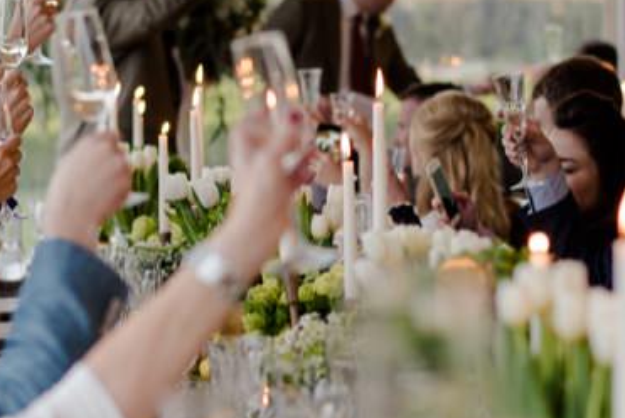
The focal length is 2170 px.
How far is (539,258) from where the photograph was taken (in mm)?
2430

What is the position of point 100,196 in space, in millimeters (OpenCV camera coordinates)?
(-250, -15, 2578)

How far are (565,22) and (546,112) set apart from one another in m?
4.84

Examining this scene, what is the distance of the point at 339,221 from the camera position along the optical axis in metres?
4.50

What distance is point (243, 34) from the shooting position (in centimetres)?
892

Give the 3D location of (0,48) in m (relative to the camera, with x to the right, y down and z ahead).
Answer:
(-0.64, -0.33, 4.47)

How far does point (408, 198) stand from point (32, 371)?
9.99ft

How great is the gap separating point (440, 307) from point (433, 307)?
0.03ft

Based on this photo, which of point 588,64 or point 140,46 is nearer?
point 588,64

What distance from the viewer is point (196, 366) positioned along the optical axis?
386 cm

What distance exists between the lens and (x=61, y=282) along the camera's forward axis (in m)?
2.61

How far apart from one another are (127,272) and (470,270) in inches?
79.9

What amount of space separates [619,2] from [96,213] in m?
7.73

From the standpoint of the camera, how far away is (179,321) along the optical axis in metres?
2.36

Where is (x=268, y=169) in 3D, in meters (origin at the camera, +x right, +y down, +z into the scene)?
(-0.05, -0.04, 2.38)

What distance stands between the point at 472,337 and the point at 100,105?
1.09m

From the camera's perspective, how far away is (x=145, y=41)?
336 inches

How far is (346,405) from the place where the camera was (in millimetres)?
2838

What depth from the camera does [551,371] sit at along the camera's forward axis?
2.31 meters
